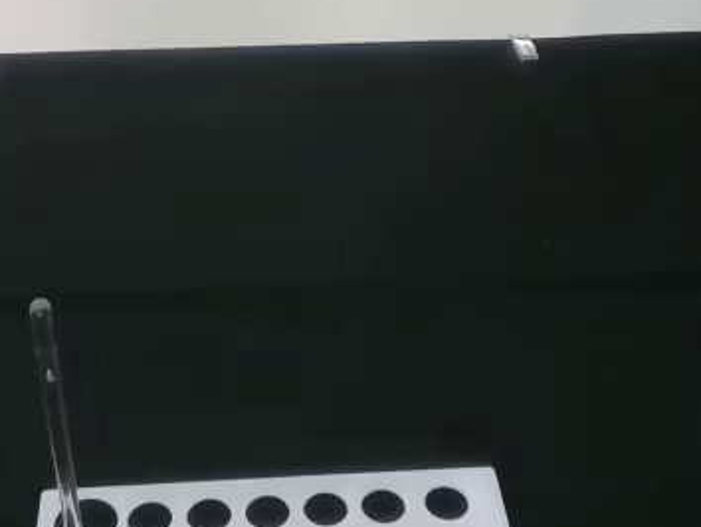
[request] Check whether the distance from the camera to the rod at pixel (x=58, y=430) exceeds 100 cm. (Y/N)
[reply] N
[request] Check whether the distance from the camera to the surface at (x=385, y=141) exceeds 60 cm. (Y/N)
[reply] Y
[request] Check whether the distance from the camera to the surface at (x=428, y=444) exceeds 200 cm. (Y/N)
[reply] N
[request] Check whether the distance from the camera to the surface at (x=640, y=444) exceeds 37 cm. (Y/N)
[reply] Y
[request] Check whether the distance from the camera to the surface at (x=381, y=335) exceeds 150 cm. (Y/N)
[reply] N
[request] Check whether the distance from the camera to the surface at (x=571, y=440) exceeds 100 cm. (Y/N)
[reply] N
